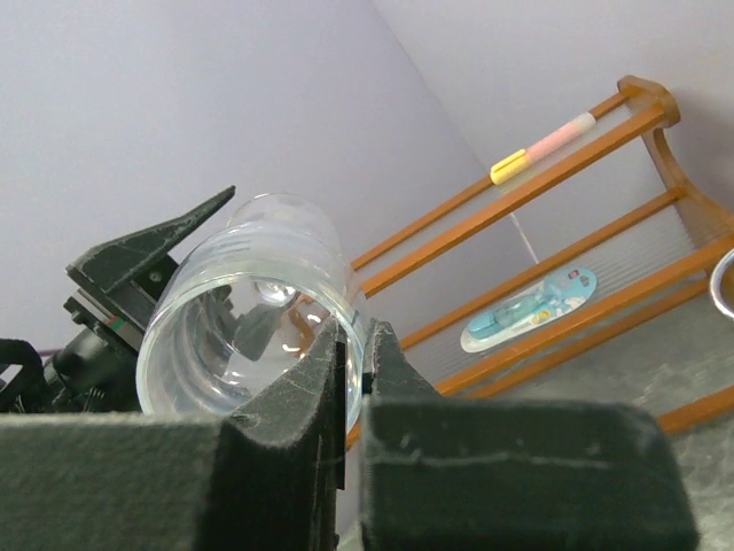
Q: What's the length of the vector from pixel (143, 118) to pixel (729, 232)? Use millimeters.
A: Just about 637 millimeters.
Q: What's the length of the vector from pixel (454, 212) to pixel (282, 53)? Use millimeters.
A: Just about 327 millimeters.
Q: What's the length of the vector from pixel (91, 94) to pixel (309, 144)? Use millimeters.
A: Just about 264 millimeters.
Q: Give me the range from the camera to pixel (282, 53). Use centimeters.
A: About 66.6 centimeters from the camera.
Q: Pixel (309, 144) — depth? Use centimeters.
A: The depth is 68.9 centimeters.
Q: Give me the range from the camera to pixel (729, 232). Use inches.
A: It's 17.4 inches away.
